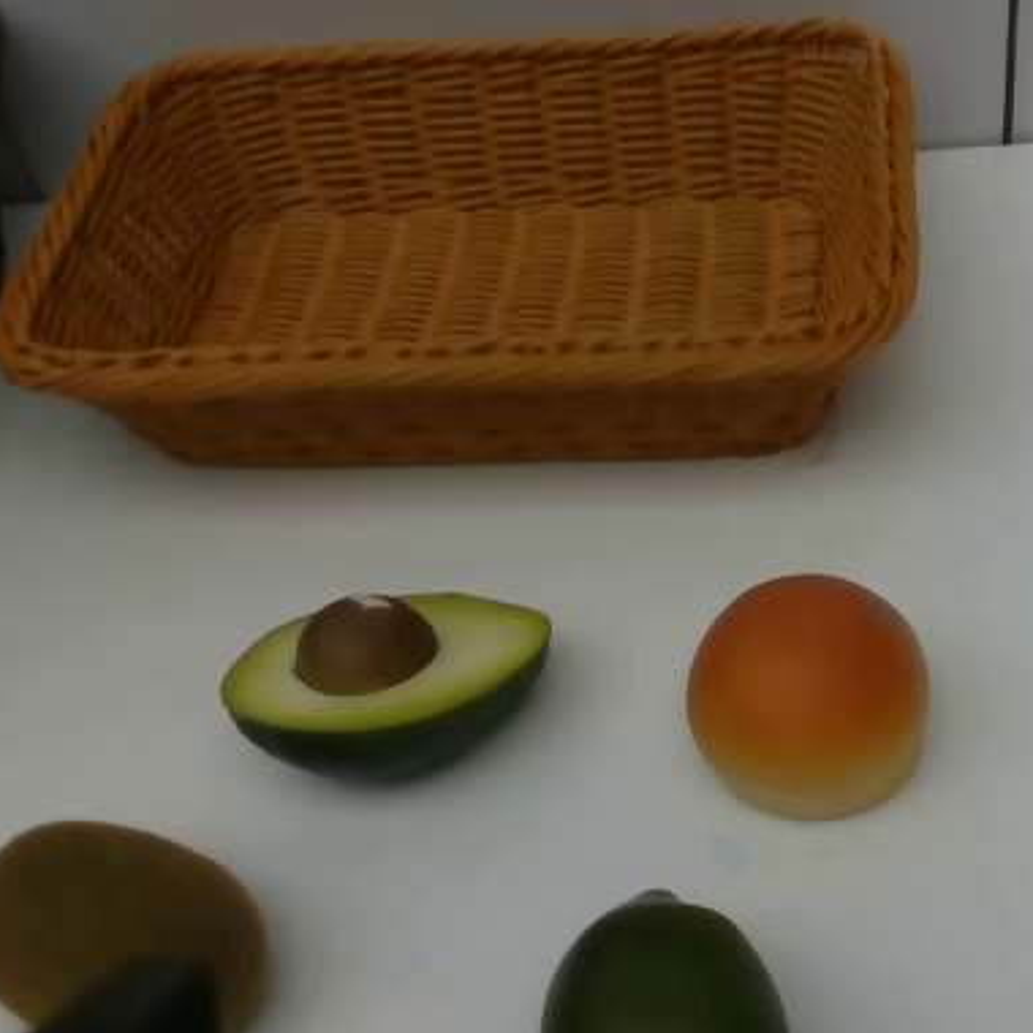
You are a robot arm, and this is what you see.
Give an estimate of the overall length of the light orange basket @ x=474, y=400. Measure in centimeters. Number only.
29.9

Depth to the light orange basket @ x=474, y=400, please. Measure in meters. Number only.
0.524

